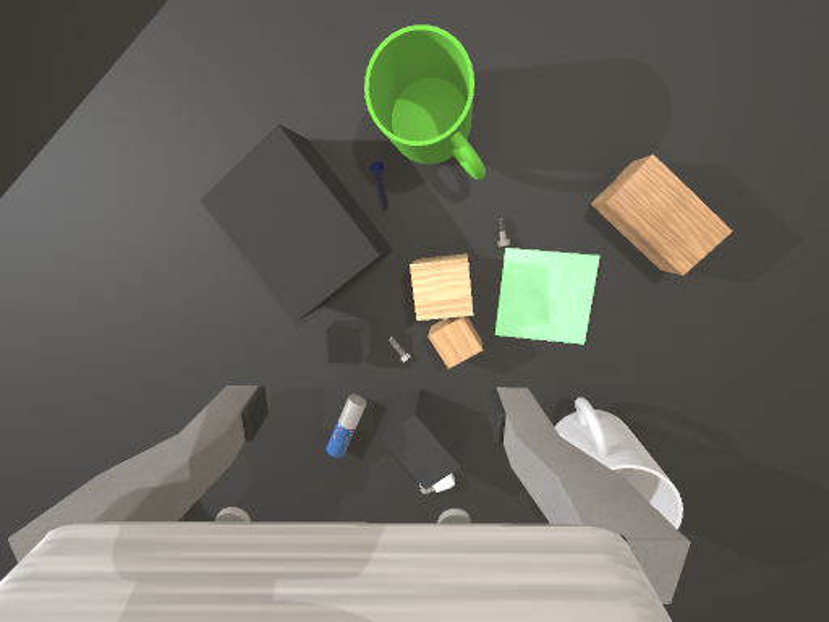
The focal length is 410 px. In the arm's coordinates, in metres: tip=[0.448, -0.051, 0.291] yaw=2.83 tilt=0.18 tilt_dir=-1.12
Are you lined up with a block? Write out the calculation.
Block: at (455, 339)
Spot straight below the gripper: (433, 283)
Error right in the image ≈ 0.021 m
Error up in the image ≈ -0.055 m
Image right, in the arm's axes = (cos(yaw), sin(yaw)) = (cos(2.83), sin(2.83)) = (-0.952, 0.307)
Image up, in the arm's axes = (-sin(yaw), cos(yaw)) = (-0.307, -0.952)
Move = error right * image right + error up * image up = 0.021 * (-0.952, 0.307) + (-0.055) * (-0.307, -0.952) = (-0.003, 0.059) m
Target = tip + move = (0.448, -0.051) + (-0.003, 0.059) = (0.445, 0.008) m
Distance to move = sqrt((-0.003)^2 + 0.059^2) = 0.059 m
Lined up (within 0.02 m)? 0.059 >= 0.02, so no
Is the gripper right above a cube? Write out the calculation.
Cube: at (441, 287)
Spot straight below the gripper: (433, 283)
Error right in the image ≈ 0.007 m
Error up in the image ≈ -0.004 m
Image right, in the arm's axes = (cos(yaw), sin(yaw)) = (cos(2.83), sin(2.83)) = (-0.952, 0.307)
Image up, in the arm's axes = (-sin(yaw), cos(yaw)) = (-0.307, -0.952)
Move = error right * image right + error up * image up = 0.007 * (-0.952, 0.307) + (-0.004) * (-0.307, -0.952) = (-0.005, 0.006) m
Target = tip + move = (0.448, -0.051) + (-0.005, 0.006) = (0.443, -0.045) m
Distance to move = sqrt((-0.005)^2 + 0.006^2) = 0.008 m
Lined up (within 0.02 m)? 0.008 < 0.02, so yes
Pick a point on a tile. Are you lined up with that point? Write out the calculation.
Tile: at (546, 295)
Spot straight below the gripper: (433, 283)
Error right in the image ≈ 0.108 m
Error up in the image ≈ -0.017 m
Image right, in the arm's axes = (cos(yaw), sin(yaw)) = (cos(2.83), sin(2.83)) = (-0.952, 0.307)
Image up, in the arm's axes = (-sin(yaw), cos(yaw)) = (-0.307, -0.952)
Move = error right * image right + error up * image up = 0.108 * (-0.952, 0.307) + (-0.017) * (-0.307, -0.952) = (-0.098, 0.049) m
Target = tip + move = (0.448, -0.051) + (-0.098, 0.049) = (0.350, -0.002) m
Distance to move = sqrt((-0.098)^2 + 0.049^2) = 0.110 m
Lined up (within 0.02 m)? 0.110 >= 0.02, so no
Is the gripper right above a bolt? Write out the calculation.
Bolt: at (502, 235)
Spot straight below the gripper: (433, 283)
Error right in the image ≈ 0.062 m
Error up in the image ≈ 0.041 m
Image right, in the arm's axes = (cos(yaw), sin(yaw)) = (cos(2.83), sin(2.83)) = (-0.952, 0.307)
Image up, in the arm's axes = (-sin(yaw), cos(yaw)) = (-0.307, -0.952)
Move = error right * image right + error up * image up = 0.062 * (-0.952, 0.307) + 0.041 * (-0.307, -0.952) = (-0.072, -0.020) m
Target = tip + move = (0.448, -0.051) + (-0.072, -0.020) = (0.376, -0.071) m
Distance to move = sqrt((-0.072)^2 + (-0.020)^2) = 0.075 m
Lined up (within 0.02 m)? 0.075 >= 0.02, so no
